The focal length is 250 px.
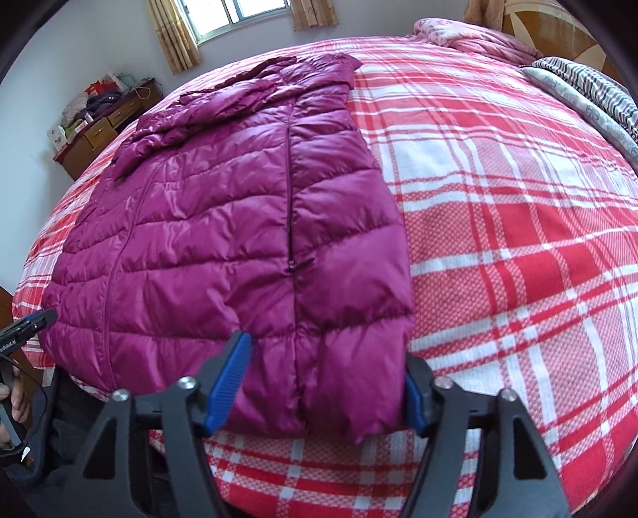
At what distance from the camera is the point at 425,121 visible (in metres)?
0.165

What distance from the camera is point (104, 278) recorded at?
140mm

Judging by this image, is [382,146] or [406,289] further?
[382,146]

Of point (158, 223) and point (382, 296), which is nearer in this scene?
point (382, 296)

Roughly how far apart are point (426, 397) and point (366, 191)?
97 mm

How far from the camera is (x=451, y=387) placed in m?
0.067

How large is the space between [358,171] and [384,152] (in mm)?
46

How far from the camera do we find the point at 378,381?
8.0 centimetres

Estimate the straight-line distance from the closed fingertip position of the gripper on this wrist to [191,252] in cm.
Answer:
8.6

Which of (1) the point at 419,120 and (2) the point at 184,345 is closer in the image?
(2) the point at 184,345

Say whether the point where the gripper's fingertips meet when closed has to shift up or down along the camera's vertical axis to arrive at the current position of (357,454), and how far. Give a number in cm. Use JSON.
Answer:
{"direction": "down", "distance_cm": 4.6}

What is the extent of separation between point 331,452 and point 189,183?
0.201 m

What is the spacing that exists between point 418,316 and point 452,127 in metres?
0.167

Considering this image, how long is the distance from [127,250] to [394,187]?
197mm

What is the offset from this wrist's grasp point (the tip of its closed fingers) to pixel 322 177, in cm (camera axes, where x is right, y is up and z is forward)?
(0.5, 8.9, 0.1)

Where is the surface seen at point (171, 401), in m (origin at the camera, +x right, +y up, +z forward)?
(-0.045, -0.042, 0.061)

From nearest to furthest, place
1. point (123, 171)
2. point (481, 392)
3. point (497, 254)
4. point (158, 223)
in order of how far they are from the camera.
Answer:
point (481, 392)
point (497, 254)
point (158, 223)
point (123, 171)

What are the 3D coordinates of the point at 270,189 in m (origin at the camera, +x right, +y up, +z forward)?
(-0.025, 0.048, 0.137)

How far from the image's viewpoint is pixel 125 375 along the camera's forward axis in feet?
0.364

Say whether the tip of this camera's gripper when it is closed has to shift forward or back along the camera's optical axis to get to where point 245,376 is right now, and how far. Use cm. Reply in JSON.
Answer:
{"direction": "back", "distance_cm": 2.9}

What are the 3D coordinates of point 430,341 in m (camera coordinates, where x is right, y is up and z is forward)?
(0.057, -0.033, 0.104)

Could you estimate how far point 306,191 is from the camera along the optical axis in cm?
12.8

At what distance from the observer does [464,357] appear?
95 mm

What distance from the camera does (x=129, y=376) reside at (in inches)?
4.34

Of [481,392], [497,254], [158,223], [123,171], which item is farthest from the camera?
[123,171]

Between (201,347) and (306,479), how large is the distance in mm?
84

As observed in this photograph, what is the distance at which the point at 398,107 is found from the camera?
18.9 cm
